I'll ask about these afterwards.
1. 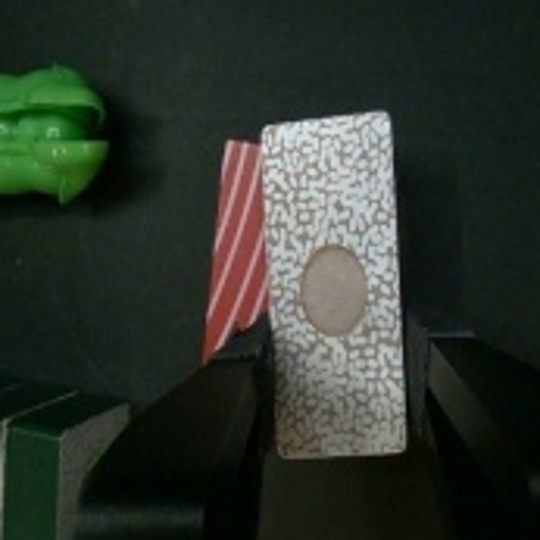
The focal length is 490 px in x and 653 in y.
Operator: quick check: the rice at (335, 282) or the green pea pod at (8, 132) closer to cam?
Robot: The rice.
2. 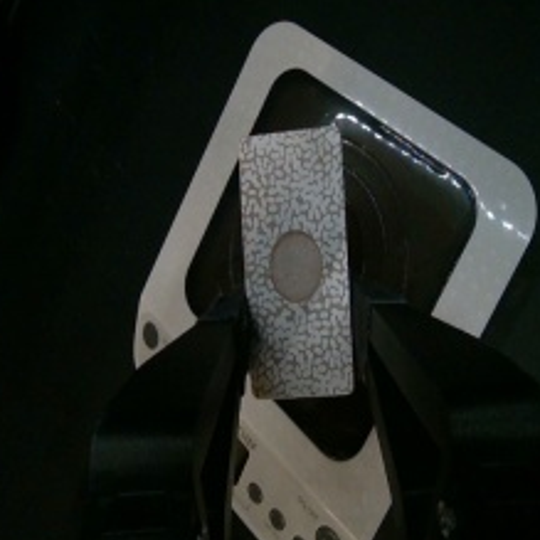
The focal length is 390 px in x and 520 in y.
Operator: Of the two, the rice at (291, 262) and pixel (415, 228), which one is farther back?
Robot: Pixel (415, 228).
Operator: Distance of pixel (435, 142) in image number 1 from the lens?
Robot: 6.7 inches.
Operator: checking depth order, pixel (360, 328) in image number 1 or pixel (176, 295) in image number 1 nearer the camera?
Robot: Pixel (360, 328) in image number 1.
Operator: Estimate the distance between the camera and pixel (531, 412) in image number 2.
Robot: 2.8 inches.
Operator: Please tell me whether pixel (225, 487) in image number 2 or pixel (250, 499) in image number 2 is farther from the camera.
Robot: Pixel (250, 499) in image number 2.
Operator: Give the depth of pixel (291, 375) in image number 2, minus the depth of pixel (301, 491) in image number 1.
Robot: -2.0 inches.
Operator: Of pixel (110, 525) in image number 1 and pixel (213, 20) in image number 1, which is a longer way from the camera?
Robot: Pixel (213, 20) in image number 1.
